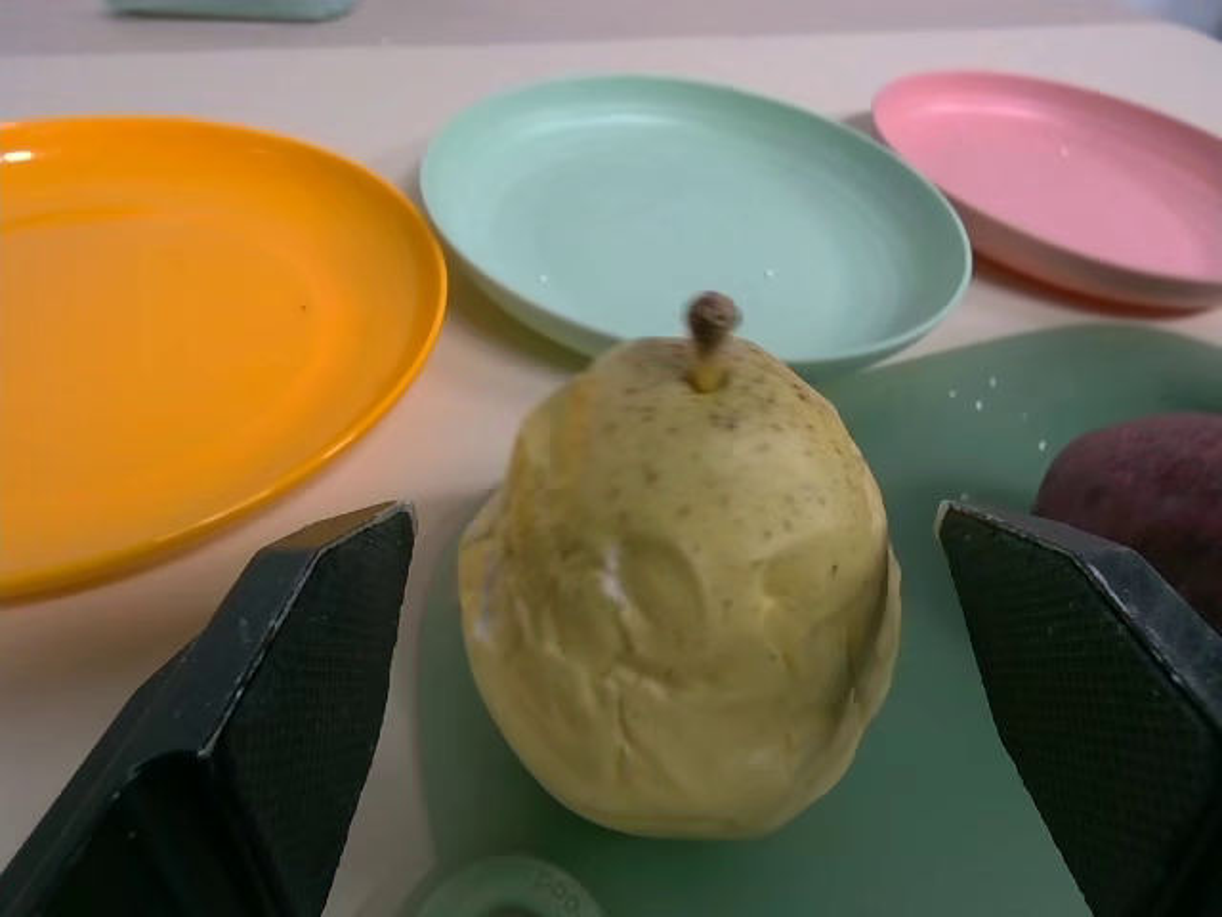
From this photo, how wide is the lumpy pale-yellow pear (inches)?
About 2.4 inches, judging by the image.
